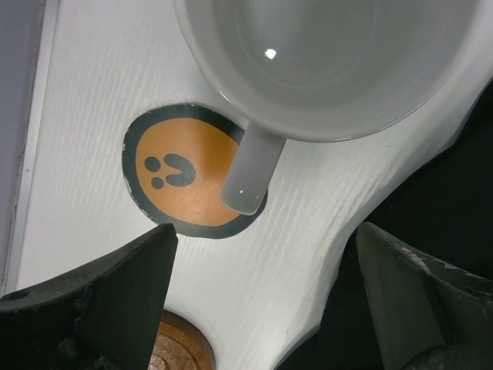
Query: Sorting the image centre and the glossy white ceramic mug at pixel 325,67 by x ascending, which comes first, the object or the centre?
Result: the centre
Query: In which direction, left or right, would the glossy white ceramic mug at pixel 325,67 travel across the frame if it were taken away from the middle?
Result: right
